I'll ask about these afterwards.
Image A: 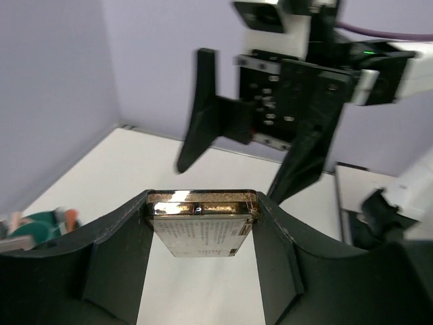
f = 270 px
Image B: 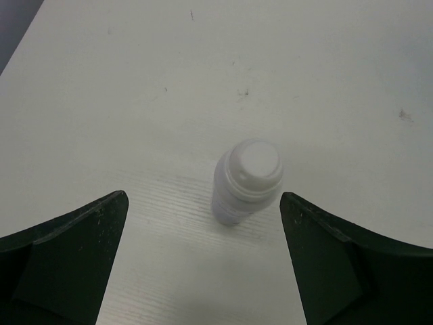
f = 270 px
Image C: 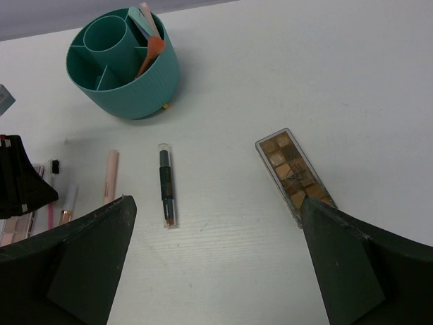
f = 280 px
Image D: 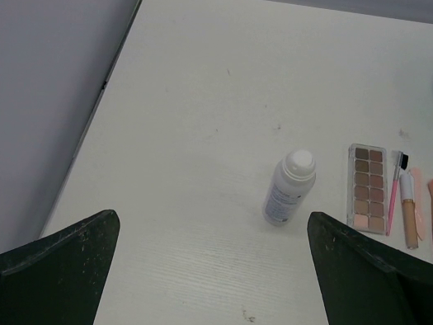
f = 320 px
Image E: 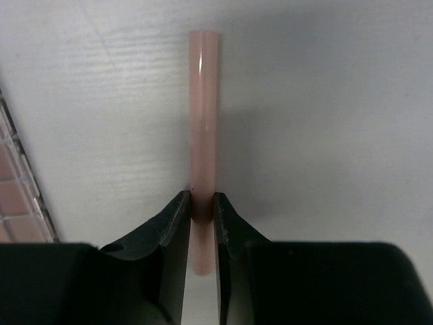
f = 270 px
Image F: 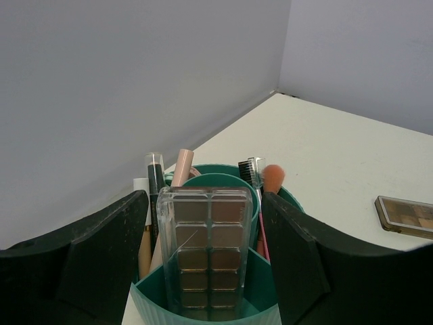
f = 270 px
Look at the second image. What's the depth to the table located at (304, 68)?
approx. 32.9 cm
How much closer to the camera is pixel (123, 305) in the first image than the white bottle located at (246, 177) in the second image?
3.2 cm
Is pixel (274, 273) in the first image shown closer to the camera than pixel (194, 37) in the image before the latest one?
yes
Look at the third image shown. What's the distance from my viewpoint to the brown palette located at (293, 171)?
approx. 36.3 cm
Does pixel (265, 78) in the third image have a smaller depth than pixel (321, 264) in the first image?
no
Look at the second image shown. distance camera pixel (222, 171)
approx. 14.1 cm
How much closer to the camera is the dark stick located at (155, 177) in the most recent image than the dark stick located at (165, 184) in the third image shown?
14.6 cm
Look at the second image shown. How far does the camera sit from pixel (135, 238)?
approx. 26.2 cm
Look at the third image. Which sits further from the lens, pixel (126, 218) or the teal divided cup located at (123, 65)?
the teal divided cup located at (123, 65)
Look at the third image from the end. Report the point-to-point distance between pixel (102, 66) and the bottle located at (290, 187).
approx. 41.3 cm
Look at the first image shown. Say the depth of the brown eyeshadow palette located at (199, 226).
approx. 13.6 cm
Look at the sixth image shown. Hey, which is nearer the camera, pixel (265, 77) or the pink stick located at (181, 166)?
the pink stick located at (181, 166)
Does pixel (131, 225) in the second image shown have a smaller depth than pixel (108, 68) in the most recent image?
yes
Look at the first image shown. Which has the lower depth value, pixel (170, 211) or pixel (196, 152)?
pixel (170, 211)
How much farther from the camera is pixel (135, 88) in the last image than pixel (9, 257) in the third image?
28.1 cm
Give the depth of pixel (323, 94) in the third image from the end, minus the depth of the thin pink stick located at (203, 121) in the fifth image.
39.6 cm
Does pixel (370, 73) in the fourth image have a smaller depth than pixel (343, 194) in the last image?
no
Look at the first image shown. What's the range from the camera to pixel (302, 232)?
approx. 8.7 cm
